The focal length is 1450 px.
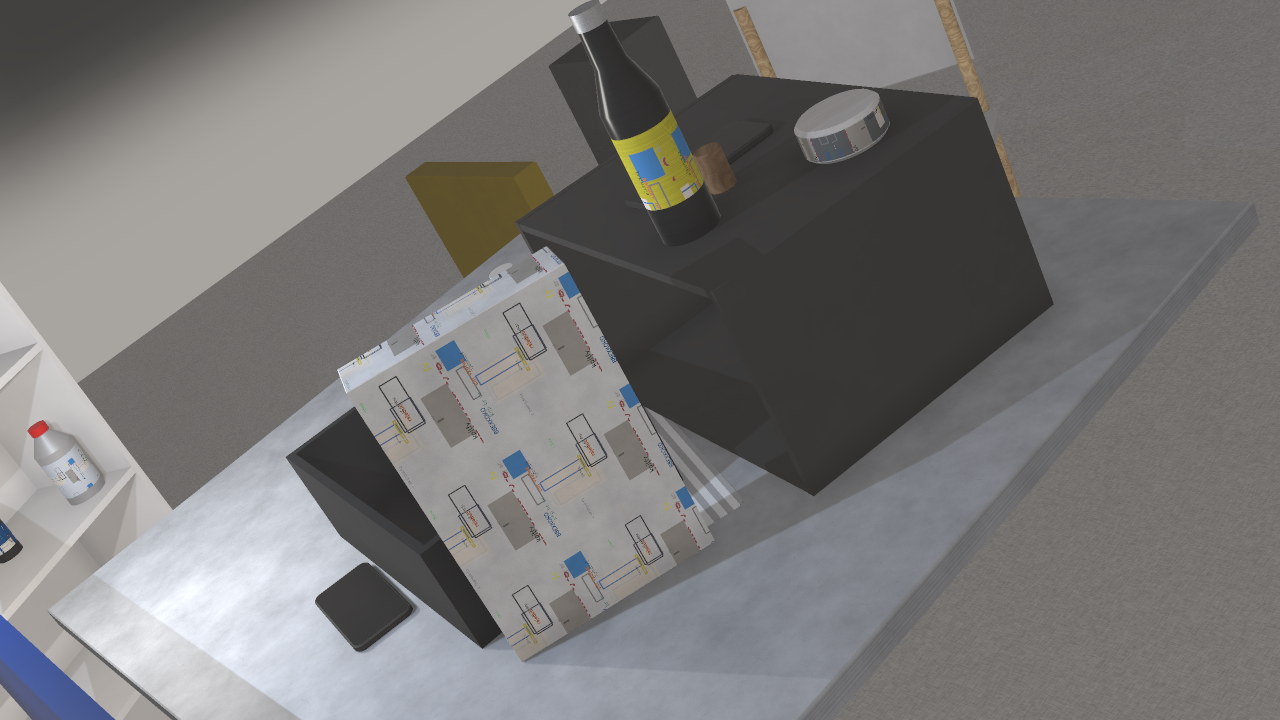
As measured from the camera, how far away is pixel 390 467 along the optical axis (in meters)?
1.69

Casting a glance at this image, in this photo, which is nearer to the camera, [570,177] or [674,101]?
[674,101]

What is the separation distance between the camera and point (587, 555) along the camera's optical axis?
1301 mm

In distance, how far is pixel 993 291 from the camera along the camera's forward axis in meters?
1.38

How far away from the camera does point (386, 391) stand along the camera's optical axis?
46.88 inches

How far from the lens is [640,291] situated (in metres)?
1.68

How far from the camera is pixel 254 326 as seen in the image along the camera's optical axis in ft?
17.30

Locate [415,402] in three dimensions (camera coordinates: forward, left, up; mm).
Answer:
(1202, 186, -35)

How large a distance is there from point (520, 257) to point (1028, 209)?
0.83 meters

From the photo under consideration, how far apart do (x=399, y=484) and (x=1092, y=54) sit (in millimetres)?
2942

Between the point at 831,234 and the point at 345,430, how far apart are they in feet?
2.15

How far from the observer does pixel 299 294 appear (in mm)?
5350

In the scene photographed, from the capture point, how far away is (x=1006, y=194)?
1.36m

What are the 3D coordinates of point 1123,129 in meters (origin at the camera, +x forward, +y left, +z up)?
(3.560, -1.188, 0.566)

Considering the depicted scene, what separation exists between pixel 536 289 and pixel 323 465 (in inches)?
21.54

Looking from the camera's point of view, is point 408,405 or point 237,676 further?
point 237,676

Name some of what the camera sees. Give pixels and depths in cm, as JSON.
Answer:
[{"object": "cylinder", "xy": [715, 168], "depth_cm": 139.0}, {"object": "bottle", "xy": [645, 134], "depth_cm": 128.9}]

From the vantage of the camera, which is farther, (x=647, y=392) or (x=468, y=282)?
(x=468, y=282)
